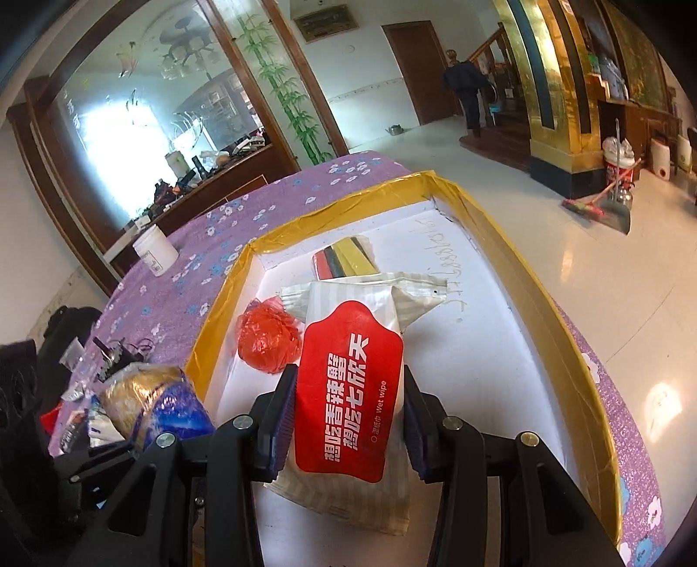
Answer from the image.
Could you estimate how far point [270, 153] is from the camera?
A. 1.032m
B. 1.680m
A
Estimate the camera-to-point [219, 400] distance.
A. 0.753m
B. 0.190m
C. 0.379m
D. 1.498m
B
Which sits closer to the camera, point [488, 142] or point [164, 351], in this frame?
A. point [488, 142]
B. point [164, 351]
B
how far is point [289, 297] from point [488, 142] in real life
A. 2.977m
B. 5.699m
A
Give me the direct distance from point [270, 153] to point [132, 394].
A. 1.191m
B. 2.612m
A
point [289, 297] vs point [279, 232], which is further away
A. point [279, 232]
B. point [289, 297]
A
